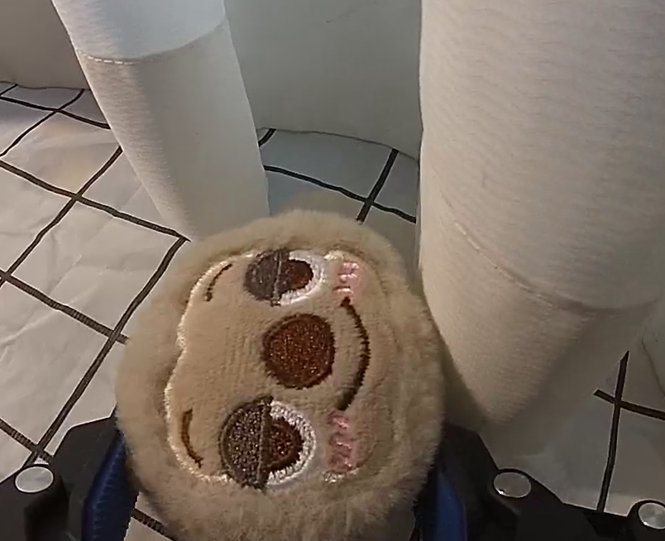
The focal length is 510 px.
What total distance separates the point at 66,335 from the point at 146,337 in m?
0.06

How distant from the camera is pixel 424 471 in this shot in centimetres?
8.6

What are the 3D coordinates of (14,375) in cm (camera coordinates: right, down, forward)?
(-8.9, 3.0, 12.1)

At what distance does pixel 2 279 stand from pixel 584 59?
0.539 ft

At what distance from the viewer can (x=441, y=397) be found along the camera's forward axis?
0.299 feet

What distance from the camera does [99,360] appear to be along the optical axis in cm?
12.7

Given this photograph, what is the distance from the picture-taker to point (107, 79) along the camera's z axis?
0.10 metres

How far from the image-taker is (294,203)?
167mm

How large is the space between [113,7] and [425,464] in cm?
10.6

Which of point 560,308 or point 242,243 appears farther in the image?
point 242,243

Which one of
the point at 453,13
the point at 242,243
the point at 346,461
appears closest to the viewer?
the point at 453,13

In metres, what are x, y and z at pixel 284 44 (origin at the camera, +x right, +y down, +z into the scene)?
(-0.015, -0.078, 0.164)

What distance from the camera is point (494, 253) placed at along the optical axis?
7.2cm

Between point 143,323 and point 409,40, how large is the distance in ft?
0.40

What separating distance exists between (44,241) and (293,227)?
0.324 feet

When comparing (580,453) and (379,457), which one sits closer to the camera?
(379,457)

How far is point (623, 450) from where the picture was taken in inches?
4.77

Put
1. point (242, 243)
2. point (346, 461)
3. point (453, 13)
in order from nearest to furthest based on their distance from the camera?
point (453, 13)
point (346, 461)
point (242, 243)

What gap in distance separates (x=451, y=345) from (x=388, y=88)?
111mm

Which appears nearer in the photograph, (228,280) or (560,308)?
(560,308)

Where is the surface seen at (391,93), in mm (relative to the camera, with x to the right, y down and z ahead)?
(22, -62, 172)

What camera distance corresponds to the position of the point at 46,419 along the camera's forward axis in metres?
0.12

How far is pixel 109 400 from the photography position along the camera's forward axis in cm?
12.1
